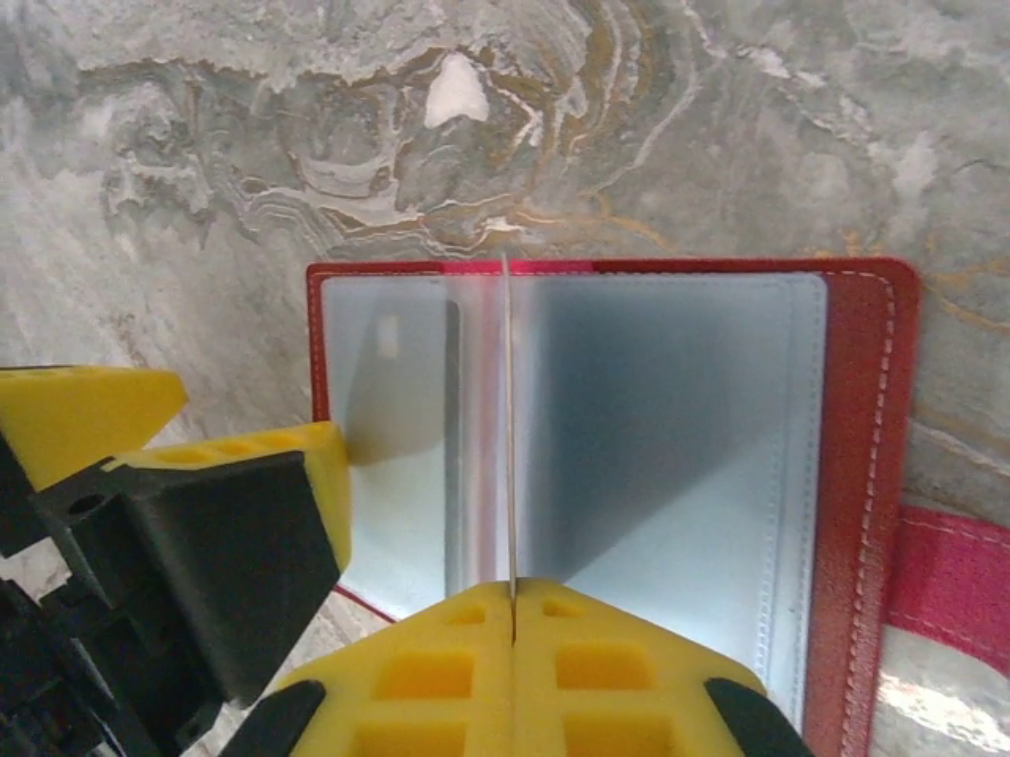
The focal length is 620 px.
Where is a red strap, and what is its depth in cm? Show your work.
Pixel: (952, 559)
Endpoints: (947, 644), (966, 518)
Size in pixels = sqrt((966 - 947)^2 + (644 - 518)^2) = 127 px
Real size: about 2.2 cm
Depth = focal length * real size / size in pixels = 620 * 2.2 / 127 = 10.7 cm
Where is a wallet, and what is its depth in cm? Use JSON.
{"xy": [706, 413], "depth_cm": 11.9}
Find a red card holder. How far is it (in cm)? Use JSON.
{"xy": [871, 290], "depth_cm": 10.2}
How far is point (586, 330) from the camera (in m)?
0.132
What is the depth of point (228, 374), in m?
0.234
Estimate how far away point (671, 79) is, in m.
0.122
